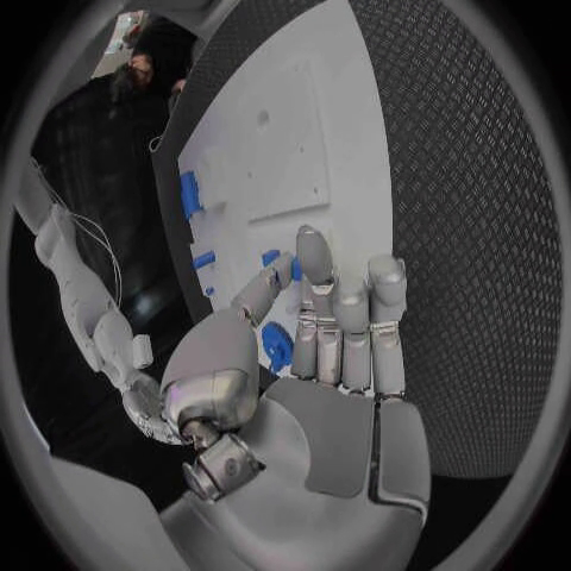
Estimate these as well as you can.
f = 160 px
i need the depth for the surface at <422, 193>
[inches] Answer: around 3.3 inches
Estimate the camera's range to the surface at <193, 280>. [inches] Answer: around 16.3 inches
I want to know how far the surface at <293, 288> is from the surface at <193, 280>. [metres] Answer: around 0.360 metres
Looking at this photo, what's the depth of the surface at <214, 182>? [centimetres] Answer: around 19.9 centimetres
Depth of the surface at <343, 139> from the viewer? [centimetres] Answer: around 10.3 centimetres
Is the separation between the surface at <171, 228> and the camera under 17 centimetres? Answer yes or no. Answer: no
